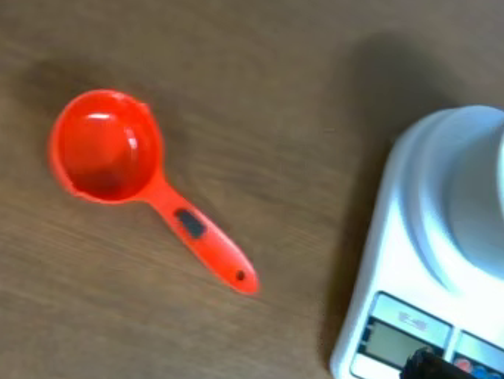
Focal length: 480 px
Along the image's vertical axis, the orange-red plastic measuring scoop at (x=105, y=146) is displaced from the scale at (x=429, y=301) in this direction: up.
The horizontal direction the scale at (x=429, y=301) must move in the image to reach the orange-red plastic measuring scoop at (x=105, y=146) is left.
